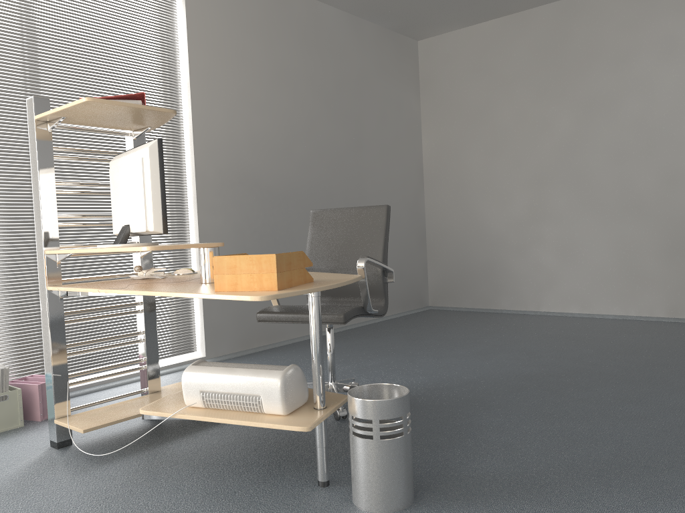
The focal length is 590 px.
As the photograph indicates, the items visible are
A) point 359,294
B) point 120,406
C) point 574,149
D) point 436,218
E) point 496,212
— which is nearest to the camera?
point 120,406

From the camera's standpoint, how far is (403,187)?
6.33 meters

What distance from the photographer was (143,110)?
2494 mm

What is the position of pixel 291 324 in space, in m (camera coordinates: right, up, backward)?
(-0.43, -0.58, -5.01)

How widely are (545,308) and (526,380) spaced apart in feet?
8.55

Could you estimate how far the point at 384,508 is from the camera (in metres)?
1.90

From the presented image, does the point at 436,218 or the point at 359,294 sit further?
the point at 436,218

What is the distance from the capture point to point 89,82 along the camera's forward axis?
12.3ft

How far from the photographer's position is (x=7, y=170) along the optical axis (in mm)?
3366

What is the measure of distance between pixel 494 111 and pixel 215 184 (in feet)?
10.3

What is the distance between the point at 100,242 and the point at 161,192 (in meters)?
1.69

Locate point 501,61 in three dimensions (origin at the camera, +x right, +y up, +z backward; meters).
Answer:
(1.60, 1.97, -5.98)

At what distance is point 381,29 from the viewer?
606 centimetres

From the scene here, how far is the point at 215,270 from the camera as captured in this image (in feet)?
6.33

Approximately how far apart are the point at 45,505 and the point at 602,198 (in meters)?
5.01

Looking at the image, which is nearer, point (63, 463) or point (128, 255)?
point (63, 463)

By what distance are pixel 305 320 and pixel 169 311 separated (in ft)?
5.62

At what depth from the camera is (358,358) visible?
4248mm

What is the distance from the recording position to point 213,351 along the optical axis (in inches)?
172

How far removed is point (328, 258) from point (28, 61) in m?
2.10

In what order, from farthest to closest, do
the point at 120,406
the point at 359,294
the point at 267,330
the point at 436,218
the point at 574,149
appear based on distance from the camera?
the point at 436,218
the point at 574,149
the point at 267,330
the point at 359,294
the point at 120,406

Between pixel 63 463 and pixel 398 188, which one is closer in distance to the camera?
pixel 63 463

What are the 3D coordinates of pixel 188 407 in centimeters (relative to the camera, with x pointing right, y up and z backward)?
(-57, -56, -221)
